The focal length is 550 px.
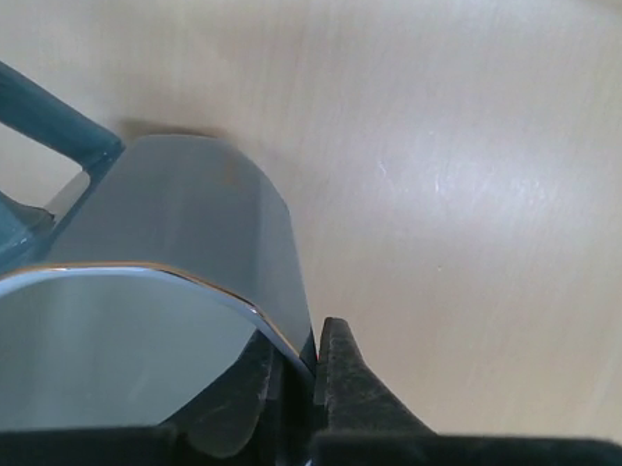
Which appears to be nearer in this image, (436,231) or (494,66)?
(494,66)

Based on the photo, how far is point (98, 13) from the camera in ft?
0.609

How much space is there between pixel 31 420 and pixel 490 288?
7.54 inches

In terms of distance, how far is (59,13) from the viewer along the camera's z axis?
18.4 cm

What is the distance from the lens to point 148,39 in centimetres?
19.1

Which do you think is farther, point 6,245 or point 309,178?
point 309,178

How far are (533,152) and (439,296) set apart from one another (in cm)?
7.5

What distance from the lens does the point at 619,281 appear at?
0.841 feet

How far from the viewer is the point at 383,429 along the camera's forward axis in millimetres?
75

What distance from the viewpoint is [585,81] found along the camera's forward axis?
0.214m

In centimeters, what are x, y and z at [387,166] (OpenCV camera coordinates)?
(3.1, -2.6, 21.9)

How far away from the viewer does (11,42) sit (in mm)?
186

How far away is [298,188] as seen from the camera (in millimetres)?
218

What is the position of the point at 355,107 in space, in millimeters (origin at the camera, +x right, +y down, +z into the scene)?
(17, -47, 208)

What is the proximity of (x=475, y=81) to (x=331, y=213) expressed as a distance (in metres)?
0.075

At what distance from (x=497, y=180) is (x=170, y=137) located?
13.2cm

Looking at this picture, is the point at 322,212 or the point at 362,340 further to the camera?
the point at 362,340

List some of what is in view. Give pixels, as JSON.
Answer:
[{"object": "grey-blue mug", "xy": [146, 273]}]
